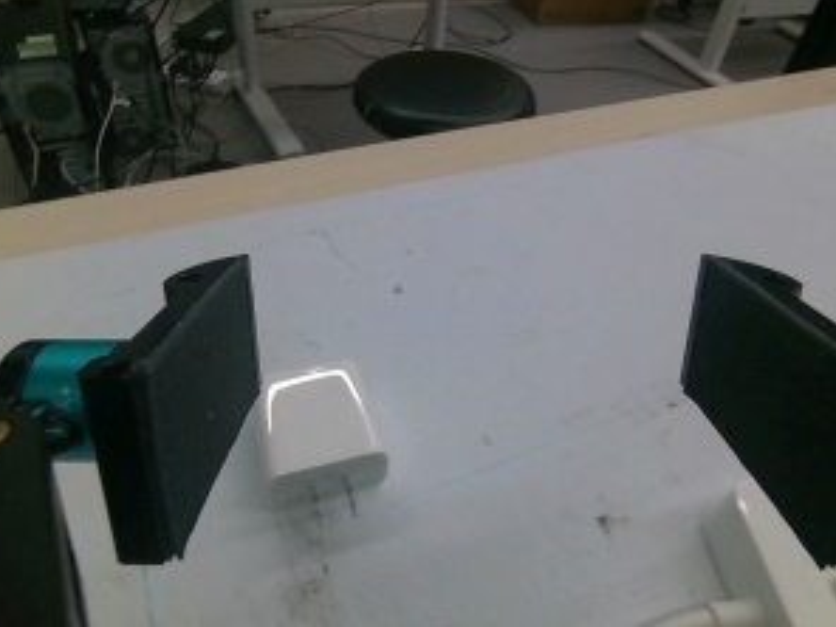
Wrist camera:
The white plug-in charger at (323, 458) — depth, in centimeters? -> 23.2 cm.
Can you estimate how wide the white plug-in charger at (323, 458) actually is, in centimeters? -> 4.3 cm.
